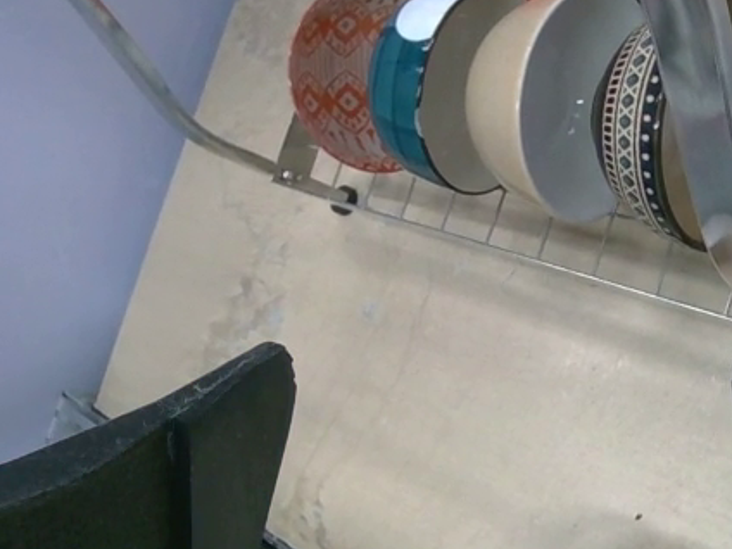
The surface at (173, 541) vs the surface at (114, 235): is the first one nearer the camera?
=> yes
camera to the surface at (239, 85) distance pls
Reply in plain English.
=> The photo places the surface at (239, 85) at a depth of 77 cm.
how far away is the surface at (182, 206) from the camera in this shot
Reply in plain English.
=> Relative to the camera, the surface at (182, 206) sits at a depth of 79 cm.
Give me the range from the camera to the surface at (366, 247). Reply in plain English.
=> The estimated depth of the surface at (366, 247) from the camera is 58 cm.
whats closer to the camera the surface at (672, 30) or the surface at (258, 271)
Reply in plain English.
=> Looking at the surface at (672, 30) and the surface at (258, 271), what sits nearer the lens is the surface at (672, 30).
